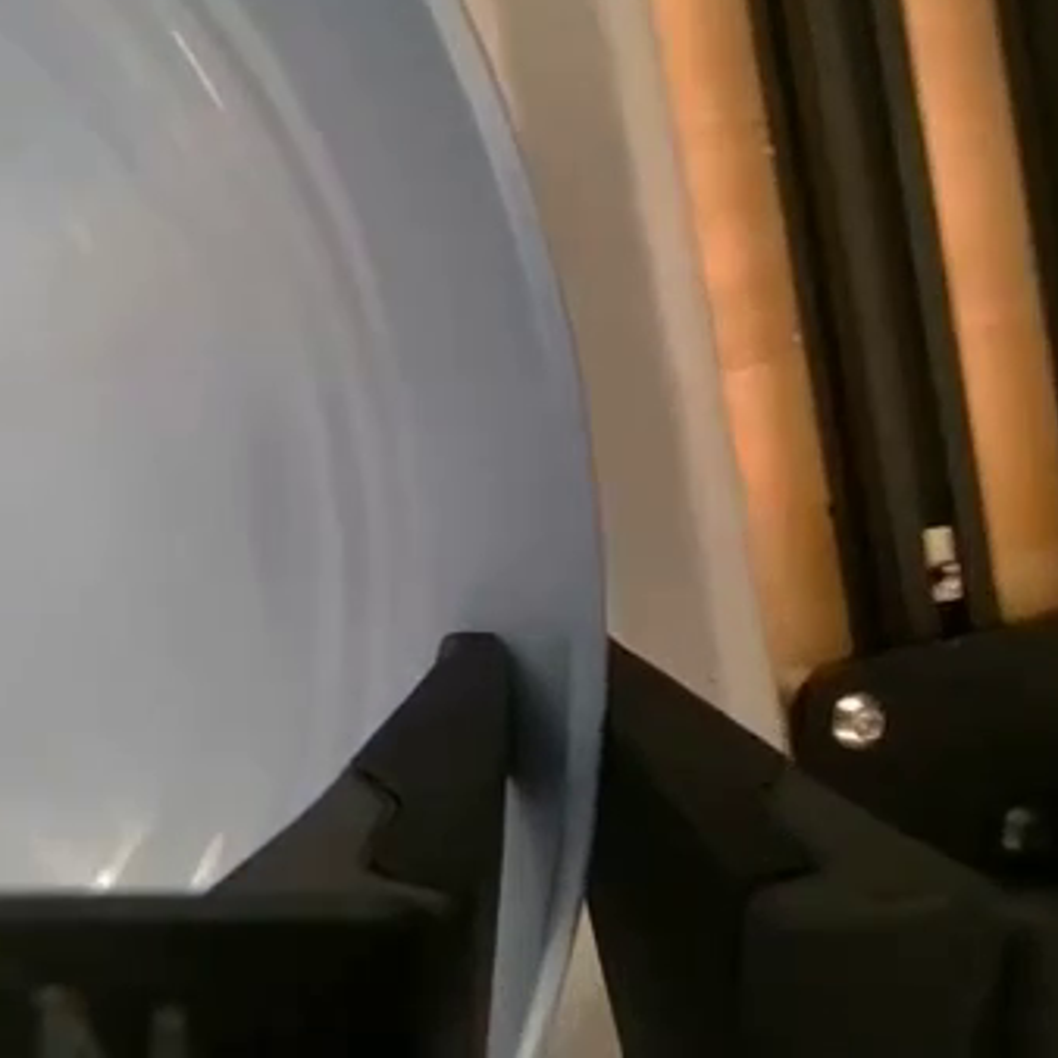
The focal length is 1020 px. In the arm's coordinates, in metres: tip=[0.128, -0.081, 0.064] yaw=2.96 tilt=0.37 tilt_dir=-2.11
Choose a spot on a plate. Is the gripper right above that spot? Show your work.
Plate: at (14, 402)
Where the gripper would land: (476, 608)
Gap right in the picture ~ -0.068 m
Gap up in the picture ~ 0.030 m
Picture right, in the arm's axes = (cos(yaw), sin(yaw)) = (cos(2.96), sin(2.96)) = (-0.984, 0.181)
Picture up, in the arm's axes = (-sin(yaw), cos(yaw)) = (-0.181, -0.984)
Move = gap right * picture right + gap up * picture up = -0.068 * (-0.984, 0.181) + 0.030 * (-0.181, -0.984) = (0.061, -0.042) m
Goal = tip + move = (0.128, -0.081) + (0.061, -0.042) = (0.189, -0.123) m
Distance to move = sqrt(0.061**2 + (-0.042)**2) = 0.074 m
Lined up (within 0.02 m)? 0.074 >= 0.02, so no
